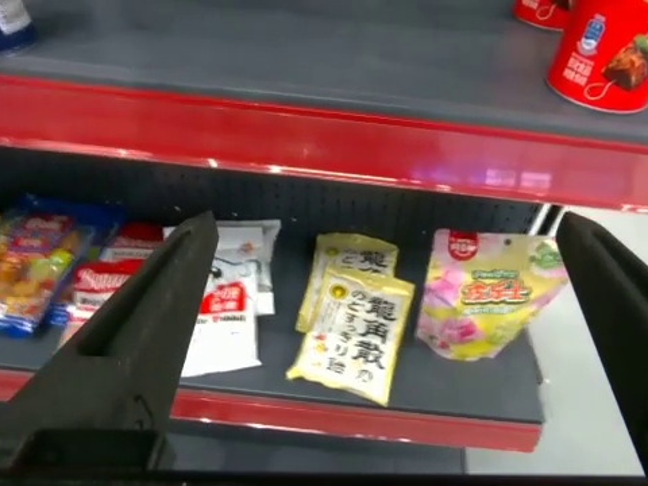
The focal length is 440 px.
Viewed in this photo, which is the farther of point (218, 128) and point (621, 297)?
point (218, 128)

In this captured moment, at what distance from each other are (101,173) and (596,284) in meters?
0.76

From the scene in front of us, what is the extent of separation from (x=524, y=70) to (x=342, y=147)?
0.15 metres

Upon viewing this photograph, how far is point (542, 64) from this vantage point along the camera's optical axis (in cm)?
31.0

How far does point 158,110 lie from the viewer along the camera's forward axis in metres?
0.26

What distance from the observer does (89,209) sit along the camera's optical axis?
0.75 metres

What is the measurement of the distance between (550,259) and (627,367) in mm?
460

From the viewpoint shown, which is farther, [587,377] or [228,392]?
[587,377]

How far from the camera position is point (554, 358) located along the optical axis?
1.24m

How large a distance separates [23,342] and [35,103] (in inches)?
18.87

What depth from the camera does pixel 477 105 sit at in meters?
0.26

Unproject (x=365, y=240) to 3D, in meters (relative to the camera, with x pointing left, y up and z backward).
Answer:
(-0.072, 0.002, -0.754)

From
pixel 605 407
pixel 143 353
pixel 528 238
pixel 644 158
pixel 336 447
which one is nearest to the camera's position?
pixel 143 353

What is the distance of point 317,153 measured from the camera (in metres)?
0.26

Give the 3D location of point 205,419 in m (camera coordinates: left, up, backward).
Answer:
(0.157, -0.237, -0.606)

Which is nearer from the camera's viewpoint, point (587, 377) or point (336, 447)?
point (336, 447)

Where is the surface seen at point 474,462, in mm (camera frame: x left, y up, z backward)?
(-353, -514, -1015)

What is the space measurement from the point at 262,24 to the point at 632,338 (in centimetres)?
33.6

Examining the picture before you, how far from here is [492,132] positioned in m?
0.25

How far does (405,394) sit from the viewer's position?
22.89 inches

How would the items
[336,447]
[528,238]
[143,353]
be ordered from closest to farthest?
1. [143,353]
2. [528,238]
3. [336,447]

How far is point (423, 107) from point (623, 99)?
0.406ft

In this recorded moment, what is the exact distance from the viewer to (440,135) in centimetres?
25.3
